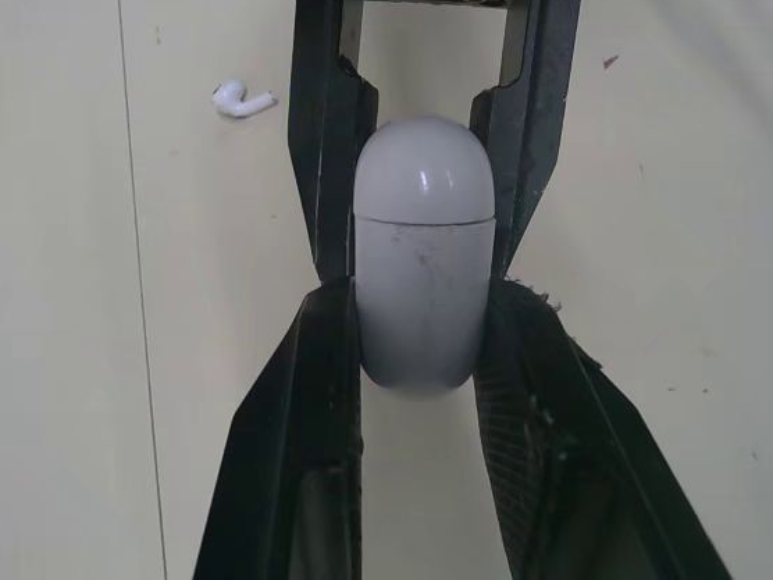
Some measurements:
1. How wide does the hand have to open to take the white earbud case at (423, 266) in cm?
~2.0 cm
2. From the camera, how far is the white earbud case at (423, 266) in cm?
~7.6 cm
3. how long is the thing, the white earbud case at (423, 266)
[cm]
~4.1 cm
